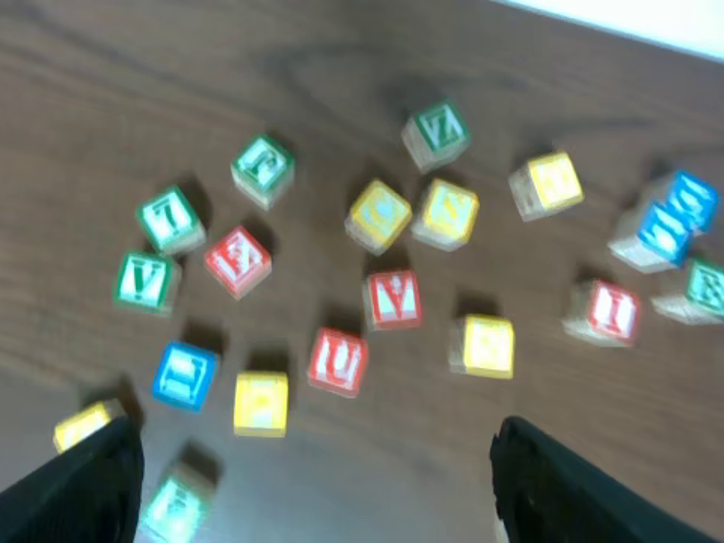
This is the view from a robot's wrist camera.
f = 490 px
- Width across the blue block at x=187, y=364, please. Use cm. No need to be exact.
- 3 cm.
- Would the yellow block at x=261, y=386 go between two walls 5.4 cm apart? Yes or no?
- Yes.
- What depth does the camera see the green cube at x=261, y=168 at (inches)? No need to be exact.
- 12 in.
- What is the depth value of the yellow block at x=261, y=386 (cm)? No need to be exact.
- 29 cm.
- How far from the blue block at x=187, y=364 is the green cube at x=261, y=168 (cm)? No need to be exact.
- 13 cm.
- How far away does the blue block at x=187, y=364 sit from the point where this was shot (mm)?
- 285 mm.
